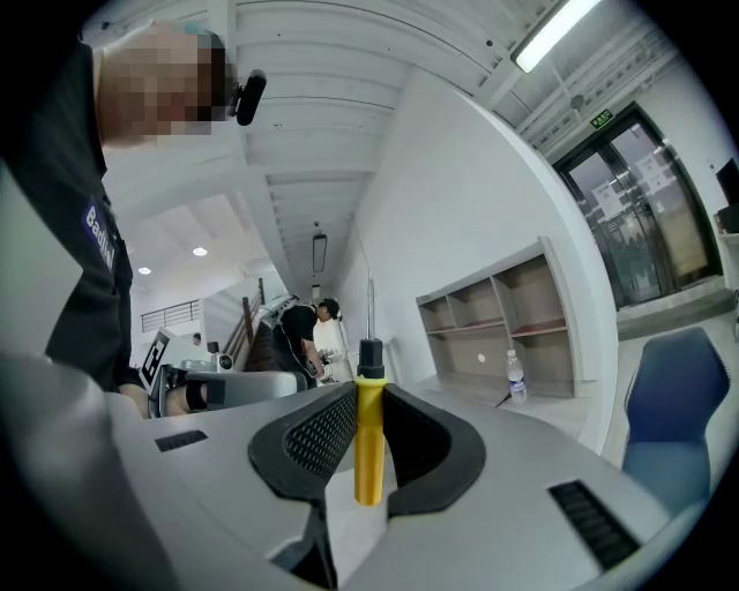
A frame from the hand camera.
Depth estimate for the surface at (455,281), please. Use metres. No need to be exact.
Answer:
1.01 metres
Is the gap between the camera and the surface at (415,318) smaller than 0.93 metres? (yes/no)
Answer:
no
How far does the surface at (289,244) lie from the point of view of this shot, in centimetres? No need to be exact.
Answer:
259 centimetres
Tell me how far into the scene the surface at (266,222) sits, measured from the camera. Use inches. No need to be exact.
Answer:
69 inches
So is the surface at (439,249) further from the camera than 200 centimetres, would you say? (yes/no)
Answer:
no
